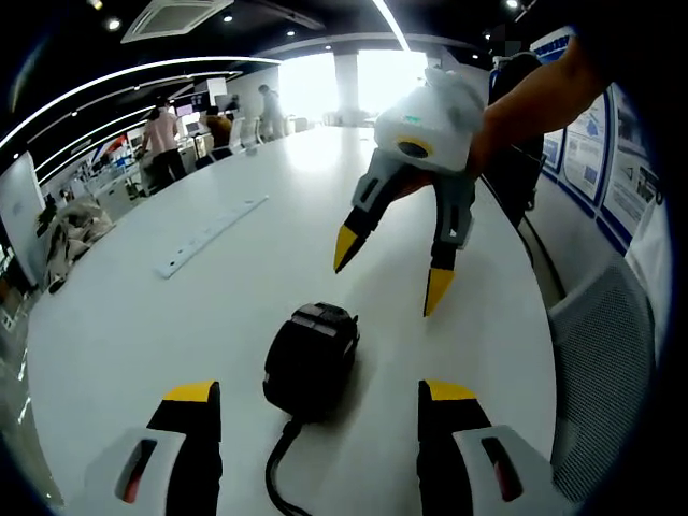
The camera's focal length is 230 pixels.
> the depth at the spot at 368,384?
about 18.6 centimetres
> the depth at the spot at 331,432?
about 15.5 centimetres
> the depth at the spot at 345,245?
about 21.9 centimetres
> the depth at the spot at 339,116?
about 432.8 centimetres
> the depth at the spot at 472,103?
about 9.5 centimetres
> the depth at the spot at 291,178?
about 58.9 centimetres
